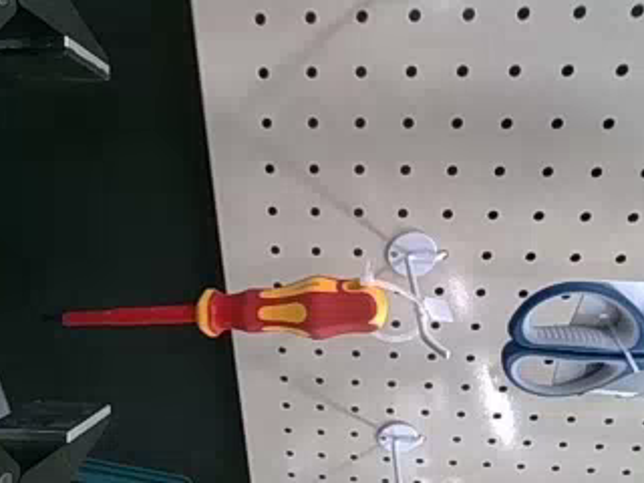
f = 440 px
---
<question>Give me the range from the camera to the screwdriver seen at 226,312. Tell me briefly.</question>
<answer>The depth is 22.9 centimetres.</answer>
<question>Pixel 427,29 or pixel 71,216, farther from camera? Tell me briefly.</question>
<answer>Pixel 71,216 is deeper.</answer>
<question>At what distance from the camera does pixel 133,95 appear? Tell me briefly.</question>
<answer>Around 28.6 centimetres.</answer>
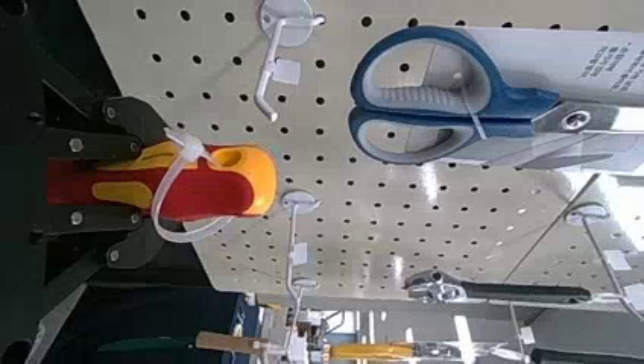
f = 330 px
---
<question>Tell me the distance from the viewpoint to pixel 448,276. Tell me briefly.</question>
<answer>It's roughly 25.8 centimetres from the lens.</answer>
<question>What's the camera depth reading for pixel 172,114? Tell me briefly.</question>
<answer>I'd say 26.4 centimetres.</answer>
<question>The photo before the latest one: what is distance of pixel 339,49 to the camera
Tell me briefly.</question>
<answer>Around 25.1 centimetres.</answer>
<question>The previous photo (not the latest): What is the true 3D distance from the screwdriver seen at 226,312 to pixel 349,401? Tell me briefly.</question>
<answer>Close to 17.6 centimetres.</answer>
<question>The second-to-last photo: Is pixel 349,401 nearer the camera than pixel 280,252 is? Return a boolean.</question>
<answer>false</answer>
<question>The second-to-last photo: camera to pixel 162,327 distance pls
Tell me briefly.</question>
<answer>About 36.6 centimetres from the camera.</answer>
